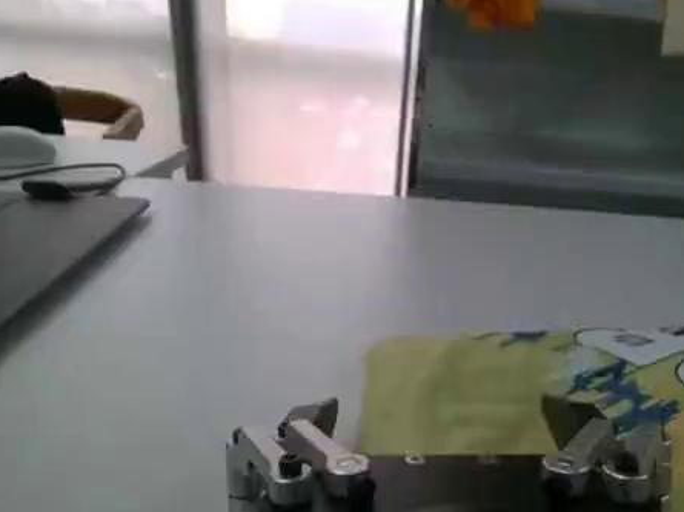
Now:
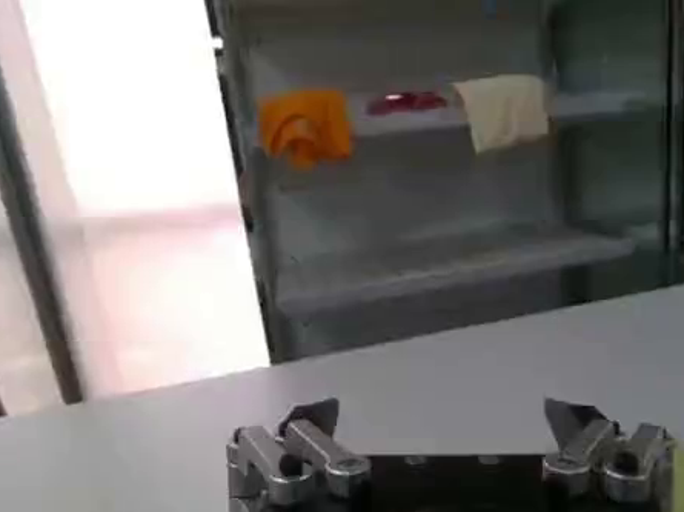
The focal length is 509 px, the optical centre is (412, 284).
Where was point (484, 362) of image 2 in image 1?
[669, 246]
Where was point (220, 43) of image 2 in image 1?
out of view
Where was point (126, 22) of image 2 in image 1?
out of view
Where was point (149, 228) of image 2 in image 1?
[295, 63]
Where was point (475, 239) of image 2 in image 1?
[616, 152]
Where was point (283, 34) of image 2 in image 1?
out of view
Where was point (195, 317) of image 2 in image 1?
[317, 163]
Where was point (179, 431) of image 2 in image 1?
[384, 227]
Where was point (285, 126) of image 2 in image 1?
out of view
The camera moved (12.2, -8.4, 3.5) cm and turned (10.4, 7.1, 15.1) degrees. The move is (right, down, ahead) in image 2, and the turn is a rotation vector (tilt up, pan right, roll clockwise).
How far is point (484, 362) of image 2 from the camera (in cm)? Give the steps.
Same point in image 1: (669, 246)
Lens distortion: small
Corrected for the turn = (669, 246) rotated by (-10.4, -7.1, -15.1) degrees = (587, 283)
Disparity in x = 587 − 484 = 103 px
Pixels from centre = 587 − 412 = 175 px
Depth = (focal length × move right − pixels from centre × move ahead) / disparity = (509 × 12.2 − 175 × 3.5) / 103 = (6209.8 − 612.5) / 103 = 5597.3 / 103 = 54.3 cm
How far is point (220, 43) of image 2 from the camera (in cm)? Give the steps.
Same point in image 1: out of view, so can't triangulate
Depth ≈ 89.1 cm
